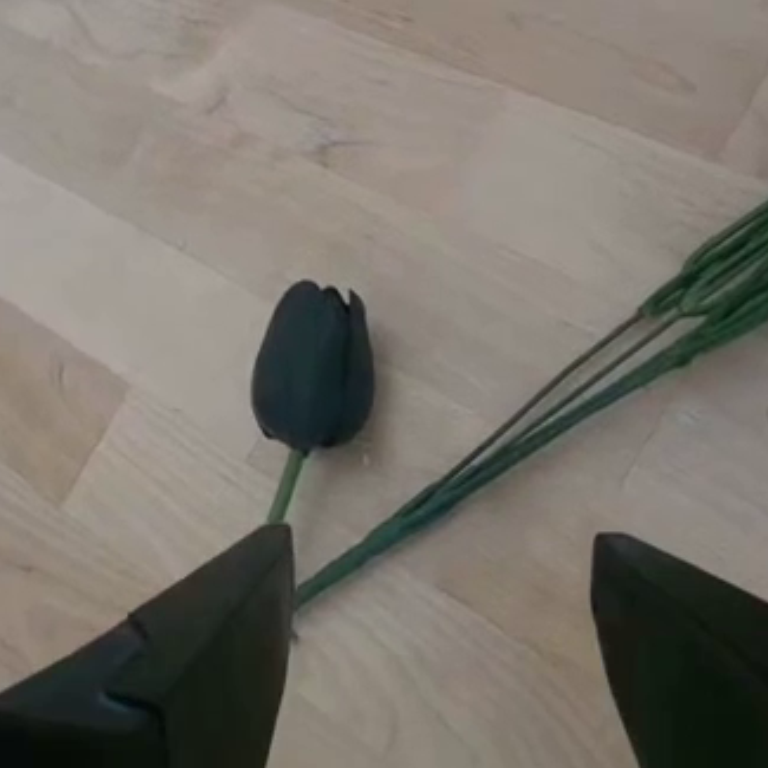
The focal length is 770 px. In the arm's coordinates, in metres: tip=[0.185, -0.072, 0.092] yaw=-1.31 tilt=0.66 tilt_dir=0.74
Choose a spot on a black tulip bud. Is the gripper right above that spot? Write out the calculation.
Black tulip bud: at (315, 367)
Going straight down, the gripper lands at: (546, 572)
Offset right in the image ≈ -0.053 m
Offset up in the image ≈ 0.053 m
Image right, in the arm's axes = (cos(yaw), sin(yaw)) = (cos(-1.31), sin(-1.31)) = (0.258, -0.966)
Image up, in the arm's axes = (-sin(yaw), cos(yaw)) = (0.966, 0.258)
Move = offset right × image right + offset up × image up = -0.053 × (0.258, -0.966) + 0.053 × (0.966, 0.258) = (0.038, 0.065) m
Goal = tip + move = (0.185, -0.072) + (0.038, 0.065) = (0.223, -0.007) m
Distance to move = √(0.038² + 0.065²) = 0.075 m
Lined up (within 0.02 m)? 0.075 ≥ 0.02, so no
